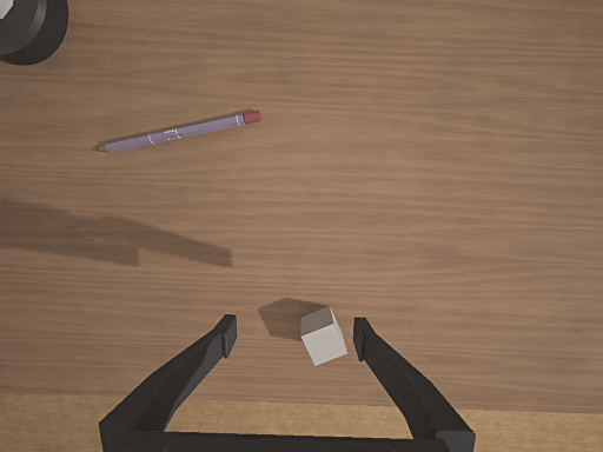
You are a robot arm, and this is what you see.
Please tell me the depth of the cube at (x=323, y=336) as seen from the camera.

The cube at (x=323, y=336) appears at a camera distance of 8.2 inches.

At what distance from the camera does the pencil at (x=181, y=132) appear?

Along the camera's viewing axis, the pencil at (x=181, y=132) is 8.0 inches out.

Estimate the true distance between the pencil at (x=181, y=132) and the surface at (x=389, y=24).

From the pencil at (x=181, y=132) to the surface at (x=389, y=24) it is 7.6 inches.

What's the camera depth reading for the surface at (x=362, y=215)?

From the viewpoint of this photo, the surface at (x=362, y=215) is 8.7 inches away.

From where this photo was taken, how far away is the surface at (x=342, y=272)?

The surface at (x=342, y=272) has a depth from the camera of 9.1 inches.

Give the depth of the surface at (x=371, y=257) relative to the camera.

The camera sees the surface at (x=371, y=257) at a depth of 9.0 inches.

